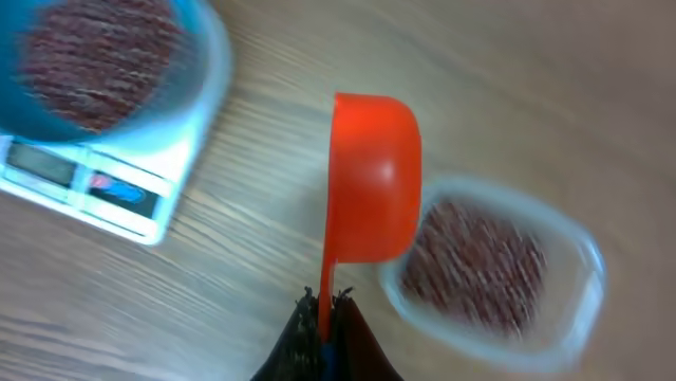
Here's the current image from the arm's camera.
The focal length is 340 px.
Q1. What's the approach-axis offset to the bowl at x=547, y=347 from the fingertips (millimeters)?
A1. 131mm

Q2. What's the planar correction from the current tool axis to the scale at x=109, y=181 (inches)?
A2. 7.7in left, 1.8in down

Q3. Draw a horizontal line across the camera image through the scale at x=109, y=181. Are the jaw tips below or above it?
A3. below

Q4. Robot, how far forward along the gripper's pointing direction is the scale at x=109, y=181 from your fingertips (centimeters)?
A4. 19.7cm

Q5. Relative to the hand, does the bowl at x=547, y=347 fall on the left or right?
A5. right

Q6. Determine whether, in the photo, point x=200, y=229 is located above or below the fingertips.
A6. above

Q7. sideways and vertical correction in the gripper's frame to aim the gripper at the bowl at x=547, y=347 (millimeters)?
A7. 175mm right, 165mm down

